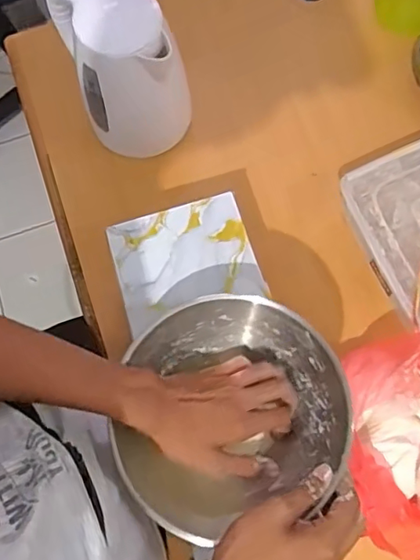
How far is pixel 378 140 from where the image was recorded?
82.6 cm

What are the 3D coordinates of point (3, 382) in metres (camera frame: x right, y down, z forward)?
(-0.158, 0.078, 0.428)

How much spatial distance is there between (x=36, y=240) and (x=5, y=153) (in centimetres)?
28.2

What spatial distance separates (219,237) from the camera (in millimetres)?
644

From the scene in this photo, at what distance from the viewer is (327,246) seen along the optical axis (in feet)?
2.769

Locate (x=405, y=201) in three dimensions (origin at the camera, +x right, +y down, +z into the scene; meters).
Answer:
(0.260, -0.105, 0.741)

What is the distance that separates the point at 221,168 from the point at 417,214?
0.280 m

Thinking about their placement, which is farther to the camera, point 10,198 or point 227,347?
point 10,198

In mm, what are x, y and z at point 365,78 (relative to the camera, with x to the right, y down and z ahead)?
(236, -305, 840)

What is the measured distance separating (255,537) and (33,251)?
130.1 cm

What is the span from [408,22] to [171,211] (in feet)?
1.553

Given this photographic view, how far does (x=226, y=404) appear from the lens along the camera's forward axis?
1.744ft

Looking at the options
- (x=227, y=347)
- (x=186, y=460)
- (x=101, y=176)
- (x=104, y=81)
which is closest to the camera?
(x=186, y=460)

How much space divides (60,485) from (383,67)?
74.3 cm

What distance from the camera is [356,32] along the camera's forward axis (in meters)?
0.855

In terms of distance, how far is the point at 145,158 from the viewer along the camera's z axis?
0.811m

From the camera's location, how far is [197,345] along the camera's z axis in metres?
0.590

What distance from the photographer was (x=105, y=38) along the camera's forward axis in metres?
0.635

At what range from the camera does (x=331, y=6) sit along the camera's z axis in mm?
869

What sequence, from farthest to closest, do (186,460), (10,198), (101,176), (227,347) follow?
(10,198) > (101,176) > (227,347) > (186,460)

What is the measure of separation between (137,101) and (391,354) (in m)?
0.445

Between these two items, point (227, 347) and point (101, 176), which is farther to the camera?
point (101, 176)

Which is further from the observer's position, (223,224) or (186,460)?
(223,224)
